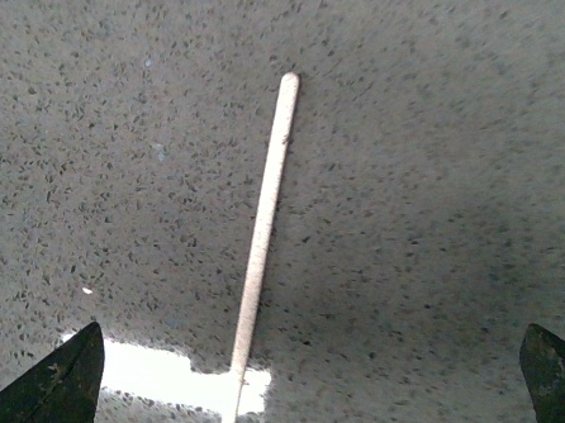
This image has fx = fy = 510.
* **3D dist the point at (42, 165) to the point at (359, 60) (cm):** 14.1
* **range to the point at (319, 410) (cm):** 20.0
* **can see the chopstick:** True.
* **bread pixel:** No bread in view.
